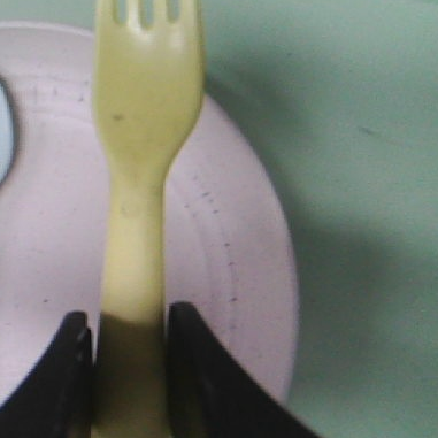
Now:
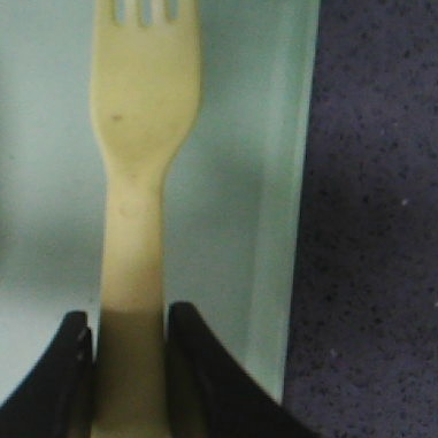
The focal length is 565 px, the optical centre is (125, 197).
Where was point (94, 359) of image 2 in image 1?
on the gripper
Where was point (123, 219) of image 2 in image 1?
moved
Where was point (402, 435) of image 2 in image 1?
out of view
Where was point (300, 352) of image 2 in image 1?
out of view
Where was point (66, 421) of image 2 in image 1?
on the gripper
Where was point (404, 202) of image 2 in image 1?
out of view
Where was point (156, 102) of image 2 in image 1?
moved
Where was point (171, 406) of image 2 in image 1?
on the gripper
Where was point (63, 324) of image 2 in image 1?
on the gripper
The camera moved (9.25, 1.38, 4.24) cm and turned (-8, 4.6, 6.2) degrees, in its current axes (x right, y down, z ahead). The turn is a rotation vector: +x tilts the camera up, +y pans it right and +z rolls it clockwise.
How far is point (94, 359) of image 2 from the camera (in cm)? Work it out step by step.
In image 1: it moves with the camera, so can't triangulate
Depth ~ 10.5 cm
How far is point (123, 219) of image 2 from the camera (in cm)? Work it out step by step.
In image 1: it moved, so can't triangulate
Depth ~ 11.8 cm
